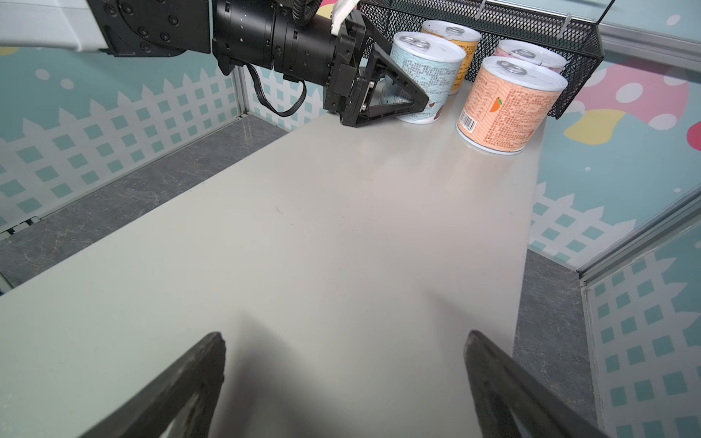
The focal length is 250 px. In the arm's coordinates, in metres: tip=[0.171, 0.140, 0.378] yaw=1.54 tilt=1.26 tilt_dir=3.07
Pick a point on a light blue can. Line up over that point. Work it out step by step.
Light blue can: pixel (424, 79)
Spot straight below the gripper: (336, 367)
Gap right in the image ≈ 0.082 m
Gap up in the image ≈ 0.234 m
Image right, in the arm's axes = (cos(yaw), sin(yaw)) = (cos(1.54), sin(1.54)) = (0.031, 1.000)
Image up, in the arm's axes = (-sin(yaw), cos(yaw)) = (-1.000, 0.031)
Move = gap right × image right + gap up × image up = 0.082 × (0.031, 1.000) + 0.234 × (-1.000, 0.031) = (-0.231, 0.089) m
Target = tip + move = (0.171, 0.140) + (-0.231, 0.089) = (-0.060, 0.229) m
Length of the move = √((-0.231)² + 0.089²) = 0.248 m
Lined up to begin with (within 0.02 m)? 0.248 ≥ 0.02, so no
